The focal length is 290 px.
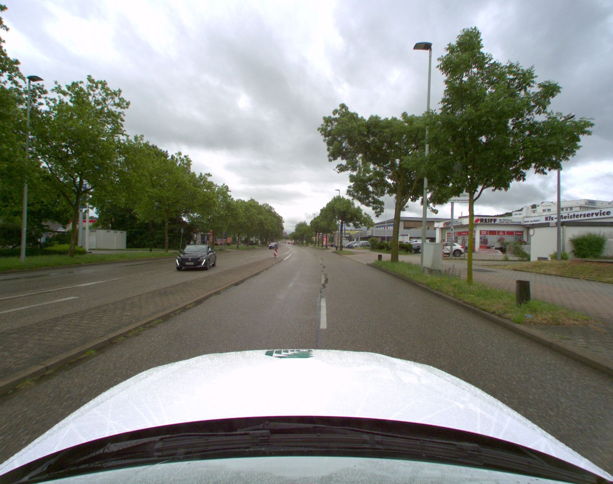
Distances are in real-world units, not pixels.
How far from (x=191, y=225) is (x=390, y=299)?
45709mm

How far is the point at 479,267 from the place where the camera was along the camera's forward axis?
17.7 m

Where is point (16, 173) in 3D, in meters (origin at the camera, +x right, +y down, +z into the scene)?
(-12.89, -2.99, 11.86)

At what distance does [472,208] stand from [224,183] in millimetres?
45005

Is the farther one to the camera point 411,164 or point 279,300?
point 411,164

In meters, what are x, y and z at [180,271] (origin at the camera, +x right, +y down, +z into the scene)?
(-6.53, 1.49, 14.49)

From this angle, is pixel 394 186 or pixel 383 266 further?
pixel 394 186

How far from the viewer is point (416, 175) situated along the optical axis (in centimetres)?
1025

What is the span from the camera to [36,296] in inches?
291

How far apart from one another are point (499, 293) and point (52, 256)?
81.1ft

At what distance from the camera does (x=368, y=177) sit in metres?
19.0

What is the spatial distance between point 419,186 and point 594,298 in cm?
1067

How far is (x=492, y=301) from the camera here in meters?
6.77

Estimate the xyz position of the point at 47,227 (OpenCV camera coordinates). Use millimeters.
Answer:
(-31536, -1738, 32885)

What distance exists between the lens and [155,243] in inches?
1782

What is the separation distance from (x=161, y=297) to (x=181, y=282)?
8.63 feet

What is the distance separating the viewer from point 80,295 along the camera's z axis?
24.8 ft

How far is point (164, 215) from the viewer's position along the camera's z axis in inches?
1356

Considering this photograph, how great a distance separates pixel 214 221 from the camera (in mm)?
45187

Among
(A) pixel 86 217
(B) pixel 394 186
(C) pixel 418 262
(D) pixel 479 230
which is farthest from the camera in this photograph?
(D) pixel 479 230

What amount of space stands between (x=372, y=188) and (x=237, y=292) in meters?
14.0

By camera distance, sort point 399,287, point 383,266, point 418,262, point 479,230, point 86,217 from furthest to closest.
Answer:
point 479,230
point 86,217
point 383,266
point 418,262
point 399,287
